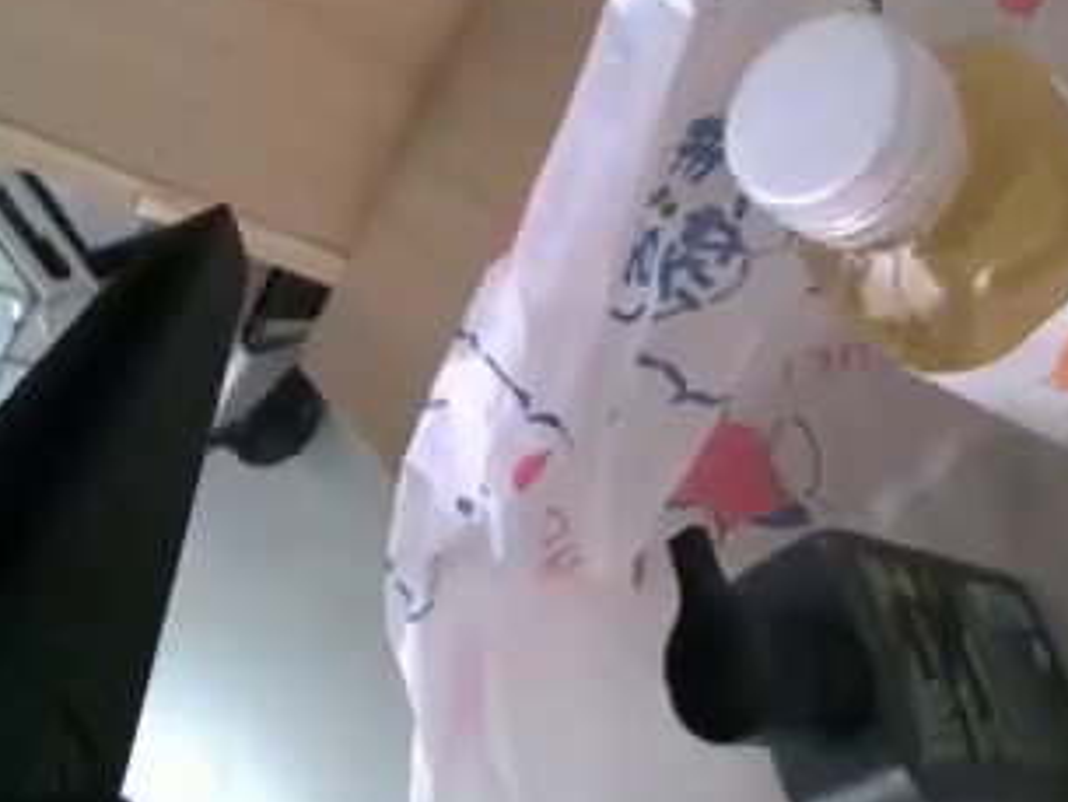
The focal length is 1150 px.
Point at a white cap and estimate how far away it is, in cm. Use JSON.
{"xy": [849, 138], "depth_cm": 19.7}
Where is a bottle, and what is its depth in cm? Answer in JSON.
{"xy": [863, 663], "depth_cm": 24.8}
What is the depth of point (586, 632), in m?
0.33
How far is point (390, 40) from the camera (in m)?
0.64
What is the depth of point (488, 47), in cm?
63.4
